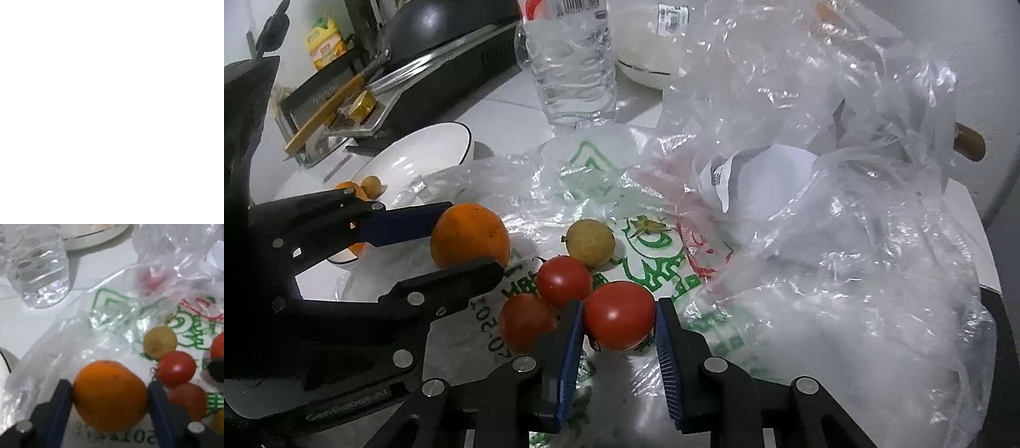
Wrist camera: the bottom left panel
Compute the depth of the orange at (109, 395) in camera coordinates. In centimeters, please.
About 10.4 centimeters from the camera.
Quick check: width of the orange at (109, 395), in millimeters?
Just about 43 millimeters.
